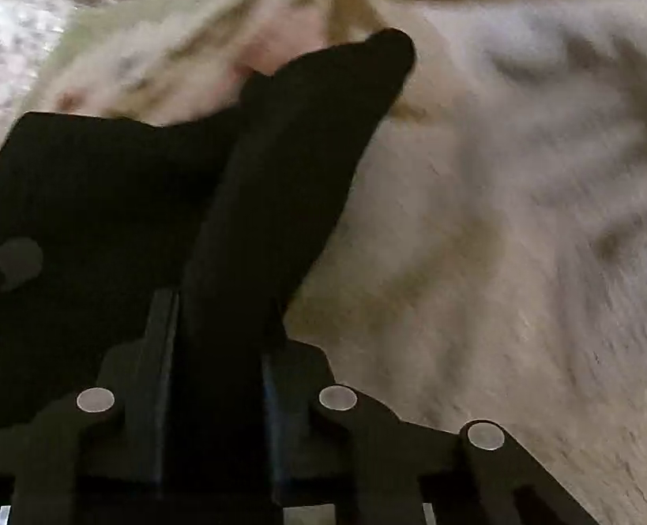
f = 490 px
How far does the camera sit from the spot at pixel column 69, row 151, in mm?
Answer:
187 mm
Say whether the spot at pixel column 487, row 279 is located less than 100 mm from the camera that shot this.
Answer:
No
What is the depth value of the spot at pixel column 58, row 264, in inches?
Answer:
7.0 in
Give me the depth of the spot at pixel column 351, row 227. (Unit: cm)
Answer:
19.8 cm
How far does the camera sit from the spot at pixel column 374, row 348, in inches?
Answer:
6.5 in
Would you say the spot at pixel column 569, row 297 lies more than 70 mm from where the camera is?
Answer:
Yes
